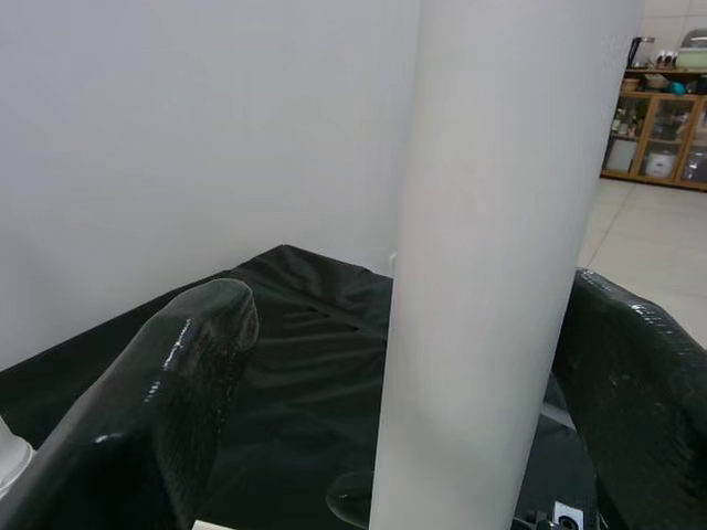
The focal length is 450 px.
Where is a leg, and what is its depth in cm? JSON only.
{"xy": [486, 277], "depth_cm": 7.1}
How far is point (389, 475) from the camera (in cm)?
8.9
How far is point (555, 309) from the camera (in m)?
0.077
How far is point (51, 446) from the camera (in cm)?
5.6
